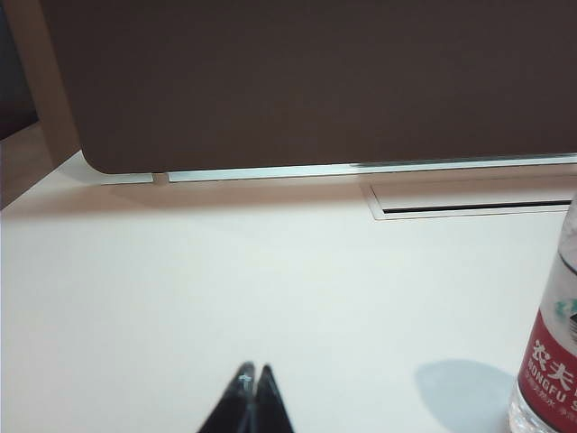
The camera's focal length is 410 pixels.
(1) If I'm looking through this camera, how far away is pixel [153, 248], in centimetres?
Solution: Roughly 46.4 cm.
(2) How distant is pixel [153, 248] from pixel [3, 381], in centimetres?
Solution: 19.1 cm or so.
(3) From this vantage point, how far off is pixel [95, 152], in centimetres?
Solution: Somewhere near 59.2 cm.
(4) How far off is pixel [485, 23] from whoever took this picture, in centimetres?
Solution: It's about 51.6 cm away.
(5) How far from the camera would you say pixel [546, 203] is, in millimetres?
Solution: It's 521 mm away.
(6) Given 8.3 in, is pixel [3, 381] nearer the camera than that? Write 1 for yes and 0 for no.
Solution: 0
